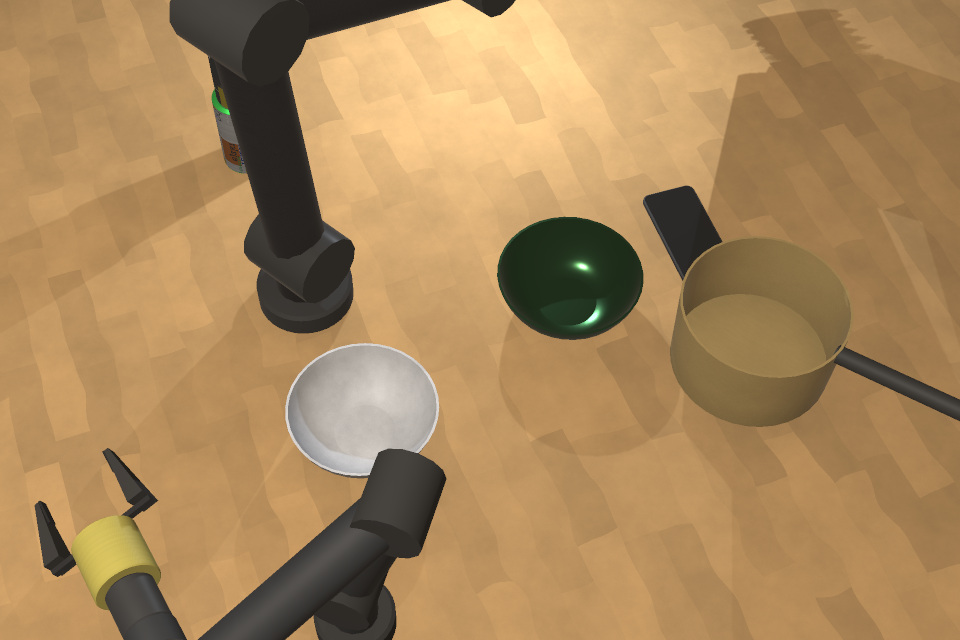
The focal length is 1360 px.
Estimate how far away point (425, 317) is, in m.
1.699
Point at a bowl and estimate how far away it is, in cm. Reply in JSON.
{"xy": [360, 407], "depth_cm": 162.0}
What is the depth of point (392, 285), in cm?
172.6
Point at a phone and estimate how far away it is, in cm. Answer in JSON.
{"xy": [681, 225], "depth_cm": 177.7}
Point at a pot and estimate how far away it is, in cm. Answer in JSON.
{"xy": [771, 333], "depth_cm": 168.8}
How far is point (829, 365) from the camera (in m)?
1.544
